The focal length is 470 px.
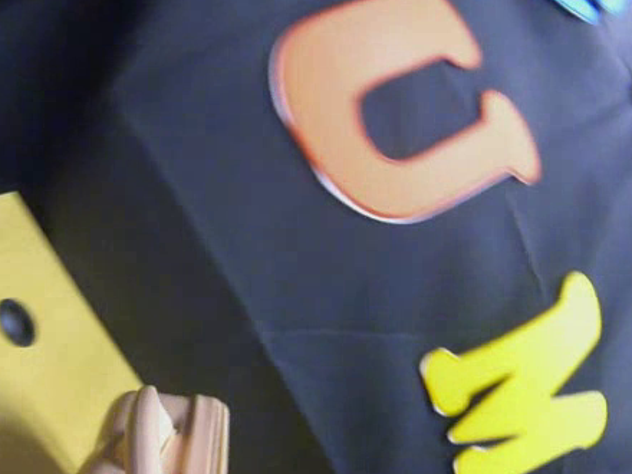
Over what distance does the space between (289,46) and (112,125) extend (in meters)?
0.199

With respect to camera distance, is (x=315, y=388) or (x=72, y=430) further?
(x=315, y=388)

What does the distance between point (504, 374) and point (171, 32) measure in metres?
0.570

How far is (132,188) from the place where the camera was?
42.9 cm

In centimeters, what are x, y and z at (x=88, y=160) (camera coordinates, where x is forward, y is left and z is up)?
(41.8, 22.6, 9.6)

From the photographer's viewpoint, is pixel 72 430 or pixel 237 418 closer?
pixel 72 430

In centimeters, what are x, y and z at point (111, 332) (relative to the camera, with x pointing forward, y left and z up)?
(46.6, 22.9, -12.3)

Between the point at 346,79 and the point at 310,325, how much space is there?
28.8cm

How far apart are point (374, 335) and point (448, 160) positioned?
22.5cm

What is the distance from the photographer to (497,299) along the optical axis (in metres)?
0.497

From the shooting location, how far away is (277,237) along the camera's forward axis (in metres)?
0.456

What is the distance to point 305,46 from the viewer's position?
417mm

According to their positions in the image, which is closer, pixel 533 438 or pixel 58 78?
pixel 58 78

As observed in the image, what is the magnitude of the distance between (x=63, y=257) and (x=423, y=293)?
0.397m

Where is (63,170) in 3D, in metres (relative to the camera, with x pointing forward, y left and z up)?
(0.418, 0.256, 0.087)

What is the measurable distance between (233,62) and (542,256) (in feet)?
1.332

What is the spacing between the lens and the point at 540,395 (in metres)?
0.534

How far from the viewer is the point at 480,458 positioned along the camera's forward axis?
0.555m

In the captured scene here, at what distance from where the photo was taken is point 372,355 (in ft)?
1.636

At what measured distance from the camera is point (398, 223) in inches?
18.34

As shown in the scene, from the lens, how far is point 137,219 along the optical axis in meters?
0.437
